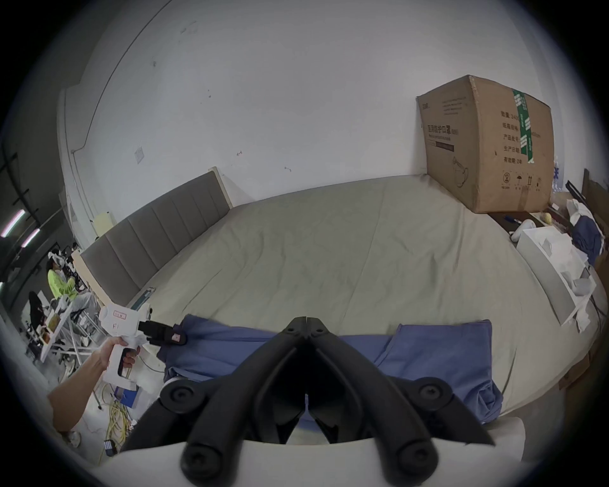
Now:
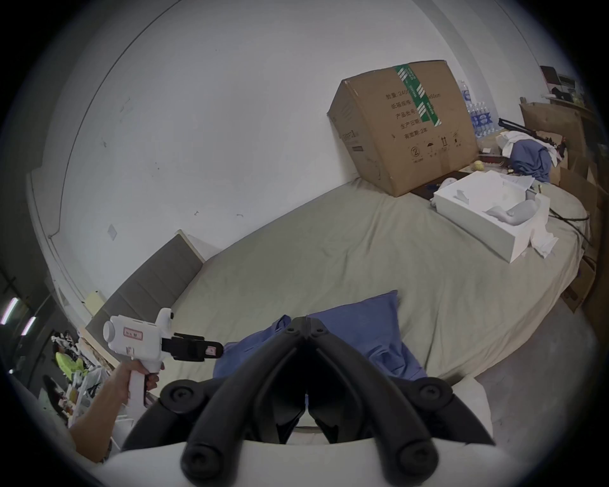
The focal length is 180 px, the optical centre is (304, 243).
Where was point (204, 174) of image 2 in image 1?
[261, 114]
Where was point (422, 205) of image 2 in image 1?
[503, 235]
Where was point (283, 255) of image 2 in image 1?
[345, 230]
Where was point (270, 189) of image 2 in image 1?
[331, 152]
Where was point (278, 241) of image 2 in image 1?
[335, 211]
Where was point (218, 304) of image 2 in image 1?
[251, 265]
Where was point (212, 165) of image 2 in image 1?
[273, 107]
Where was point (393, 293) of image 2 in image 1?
[488, 324]
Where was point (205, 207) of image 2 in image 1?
[251, 149]
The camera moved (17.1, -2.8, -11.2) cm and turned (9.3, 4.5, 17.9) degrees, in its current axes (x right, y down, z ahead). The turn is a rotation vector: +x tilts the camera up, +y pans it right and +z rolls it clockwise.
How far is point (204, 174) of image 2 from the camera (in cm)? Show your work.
Same point in image 1: (261, 114)
Lens distortion: too large to triangulate
Depth by eye: about 119.3 cm
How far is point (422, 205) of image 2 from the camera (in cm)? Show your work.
Same point in image 1: (503, 235)
Lens distortion: too large to triangulate
Depth by eye: about 50.2 cm
